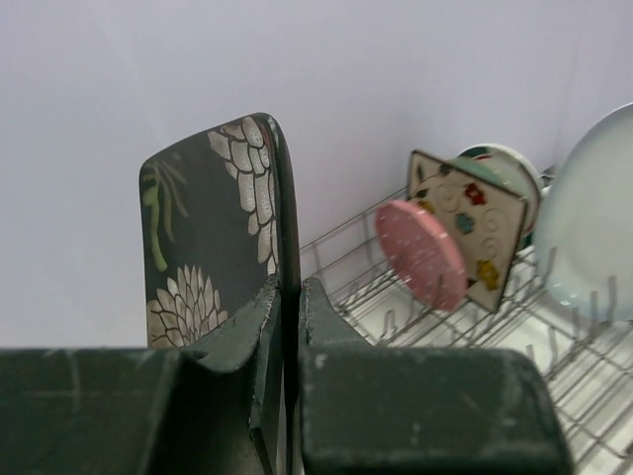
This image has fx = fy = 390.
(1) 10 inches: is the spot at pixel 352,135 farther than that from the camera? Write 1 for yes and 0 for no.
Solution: 1
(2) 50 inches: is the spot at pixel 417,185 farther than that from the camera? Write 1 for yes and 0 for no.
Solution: 0
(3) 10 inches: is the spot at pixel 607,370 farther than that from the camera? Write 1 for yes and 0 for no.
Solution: 1
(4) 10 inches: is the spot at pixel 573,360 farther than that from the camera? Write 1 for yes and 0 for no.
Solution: 1
